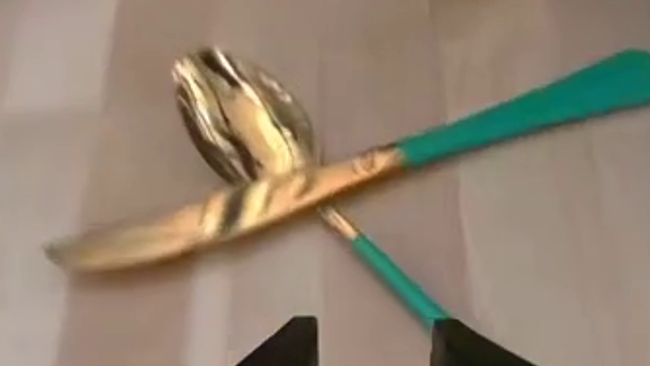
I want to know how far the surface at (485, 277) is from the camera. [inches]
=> 8.2
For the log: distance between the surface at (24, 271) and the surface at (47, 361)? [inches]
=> 1.5
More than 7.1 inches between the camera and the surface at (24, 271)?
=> Yep
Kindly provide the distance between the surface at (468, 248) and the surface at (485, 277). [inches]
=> 0.5
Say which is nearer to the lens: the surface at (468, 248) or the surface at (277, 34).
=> surface at (468, 248)
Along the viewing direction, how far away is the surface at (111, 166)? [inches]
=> 9.8
